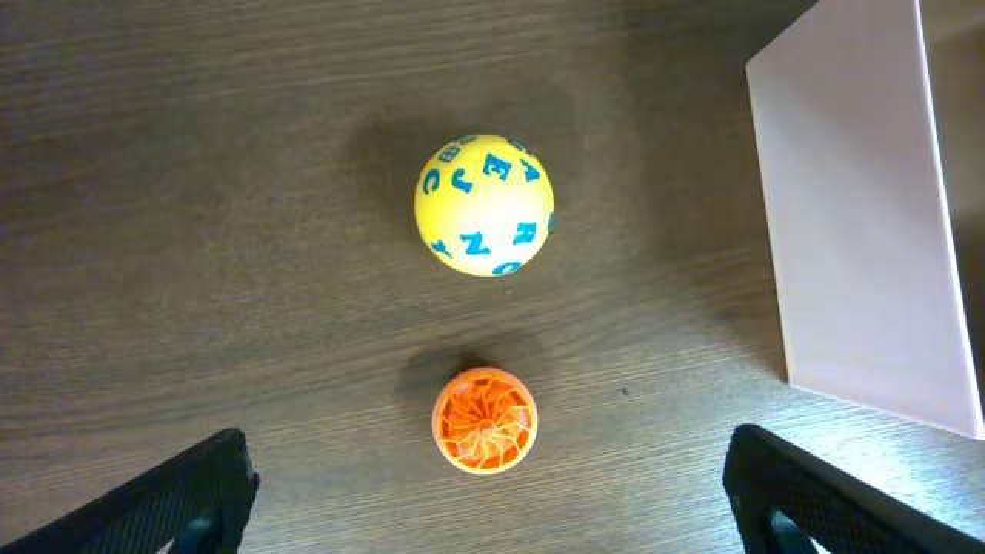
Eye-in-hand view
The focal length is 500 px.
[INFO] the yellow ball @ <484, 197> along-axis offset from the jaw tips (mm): 133
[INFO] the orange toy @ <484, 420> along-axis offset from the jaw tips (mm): 115
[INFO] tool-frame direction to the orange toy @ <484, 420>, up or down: down
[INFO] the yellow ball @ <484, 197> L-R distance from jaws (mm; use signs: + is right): -4
